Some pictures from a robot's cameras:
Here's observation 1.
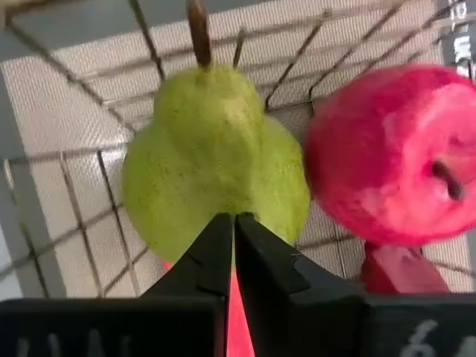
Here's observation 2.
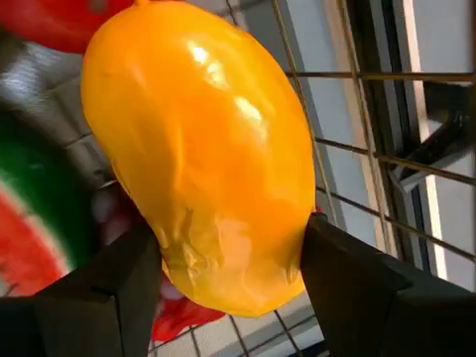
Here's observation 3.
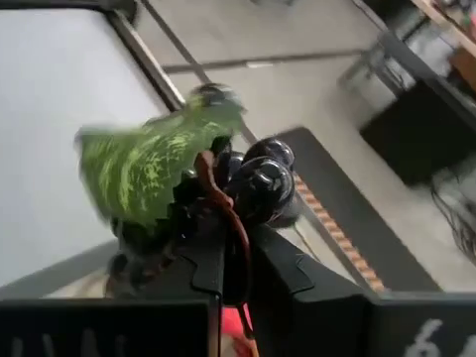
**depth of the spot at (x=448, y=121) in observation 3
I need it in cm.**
around 240.0 centimetres

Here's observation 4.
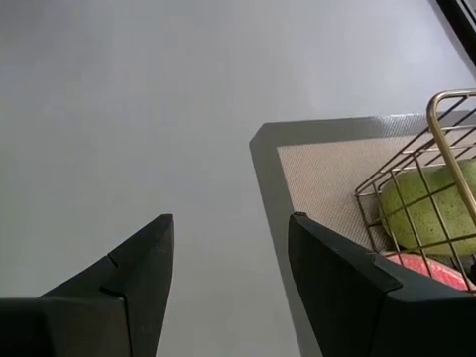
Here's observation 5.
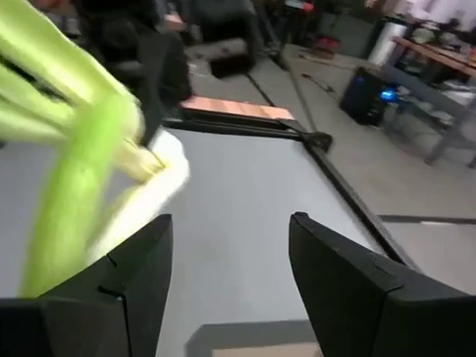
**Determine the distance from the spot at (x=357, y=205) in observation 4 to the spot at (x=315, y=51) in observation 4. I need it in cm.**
around 17.9 centimetres

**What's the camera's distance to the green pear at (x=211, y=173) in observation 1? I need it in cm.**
around 11.5 centimetres

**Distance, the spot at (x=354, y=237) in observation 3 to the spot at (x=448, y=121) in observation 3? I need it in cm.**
around 110.9 centimetres

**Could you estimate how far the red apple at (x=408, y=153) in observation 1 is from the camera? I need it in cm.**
around 12.3 centimetres

